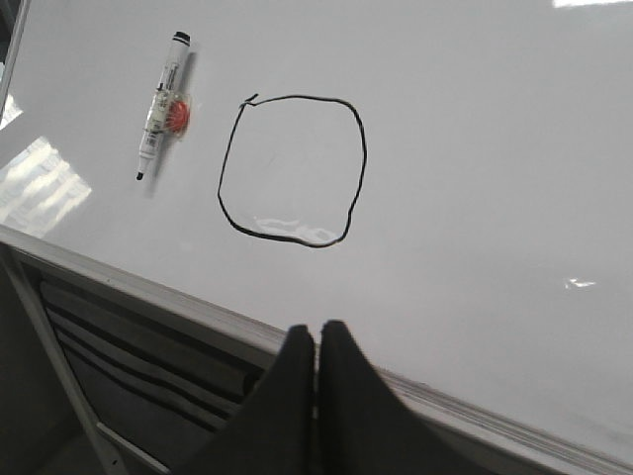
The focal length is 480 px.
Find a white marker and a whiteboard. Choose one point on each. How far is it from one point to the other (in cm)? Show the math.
White marker: pixel (172, 71), depth ≈ 44.4 cm
Whiteboard: pixel (478, 277), depth ≈ 30.4 cm
Gap across the image ≈ 29.1 cm
Depth gap = 44.4 - 30.4 = 14.0 cm
Total distance = sqrt(gap across the image^2 + depth gap^2) = sqrt(29.1^2 + 14.0^2) = 32.3 cm
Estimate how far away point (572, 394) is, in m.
0.271
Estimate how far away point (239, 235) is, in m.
0.405
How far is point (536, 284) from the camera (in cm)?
28.7
